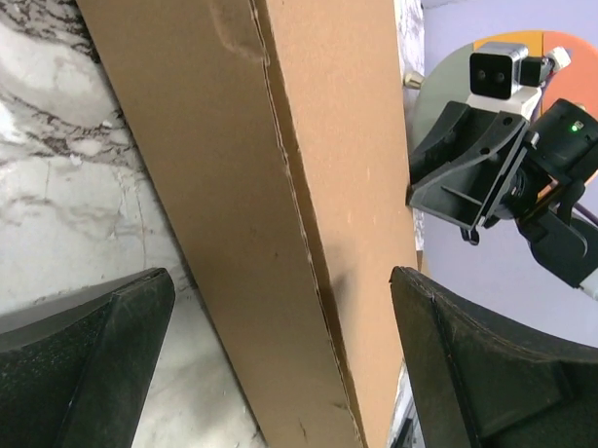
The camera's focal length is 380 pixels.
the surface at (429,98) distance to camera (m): 0.535
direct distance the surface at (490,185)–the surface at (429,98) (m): 0.274
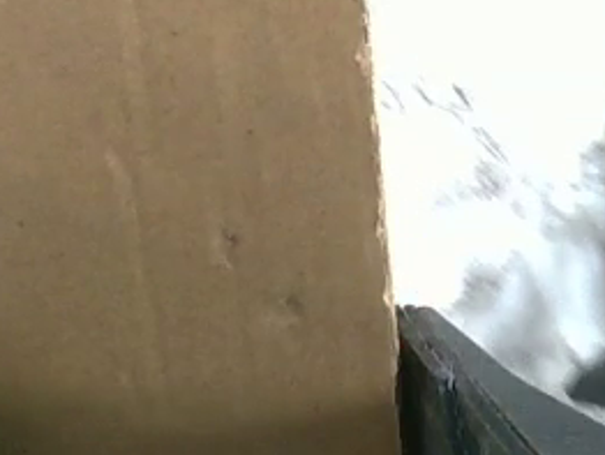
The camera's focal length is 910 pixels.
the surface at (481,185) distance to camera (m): 0.505
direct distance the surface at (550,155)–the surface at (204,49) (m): 0.501
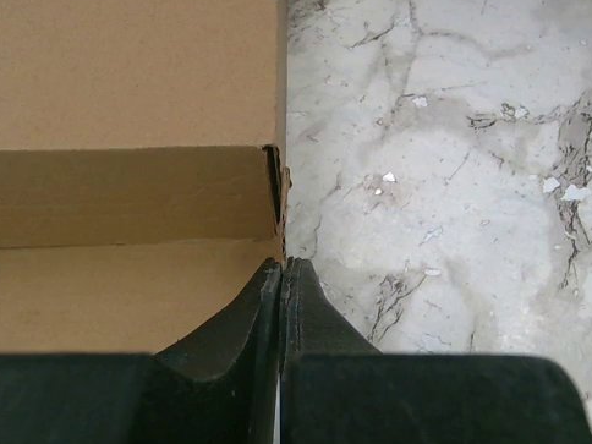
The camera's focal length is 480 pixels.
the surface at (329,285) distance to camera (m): 0.187
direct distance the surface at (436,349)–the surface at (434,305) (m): 0.016
